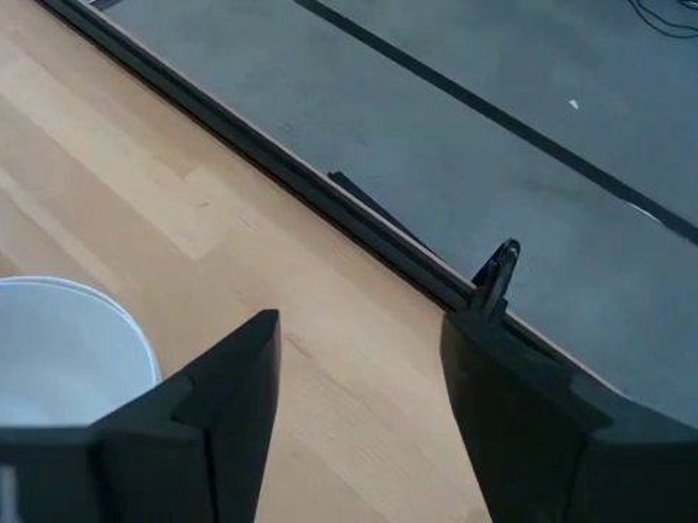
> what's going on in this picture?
a black two-fingered gripper is held over a light wooden surface with a white round container at the left and a grey floor past the dark edge.
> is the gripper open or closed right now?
the gripper is open, with a clear gap between its two fingers.
> Distance of the point at (60, 205) from the lens? A rough figure will do. Spell it out.
thirty-six centimetres
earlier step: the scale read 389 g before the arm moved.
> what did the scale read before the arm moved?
the scale read 389 g.
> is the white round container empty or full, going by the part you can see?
looks empty
> Report the depth value at the table seen at (359, 333). A rough figure will do. Spell it out.
thirty-five centimetres
